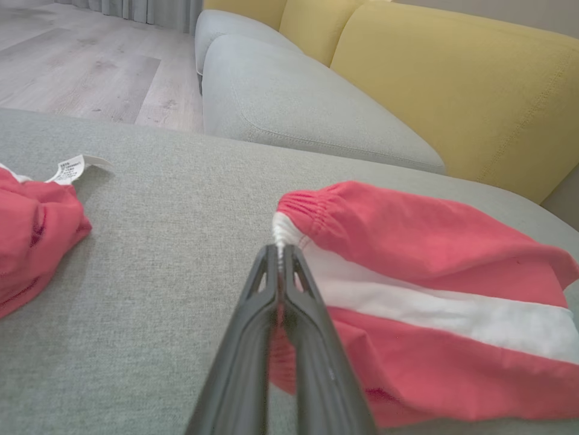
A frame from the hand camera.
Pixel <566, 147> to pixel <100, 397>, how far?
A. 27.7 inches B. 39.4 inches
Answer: B. 39.4 inches
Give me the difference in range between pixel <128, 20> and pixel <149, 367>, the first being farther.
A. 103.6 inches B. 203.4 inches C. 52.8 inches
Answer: A. 103.6 inches
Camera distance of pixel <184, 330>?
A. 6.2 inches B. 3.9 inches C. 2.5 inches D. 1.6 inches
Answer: A. 6.2 inches
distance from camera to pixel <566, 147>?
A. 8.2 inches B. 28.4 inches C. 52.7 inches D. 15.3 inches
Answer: B. 28.4 inches
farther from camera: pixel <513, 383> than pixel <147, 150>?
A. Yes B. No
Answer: B. No
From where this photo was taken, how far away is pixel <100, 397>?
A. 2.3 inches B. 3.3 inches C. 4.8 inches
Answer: C. 4.8 inches
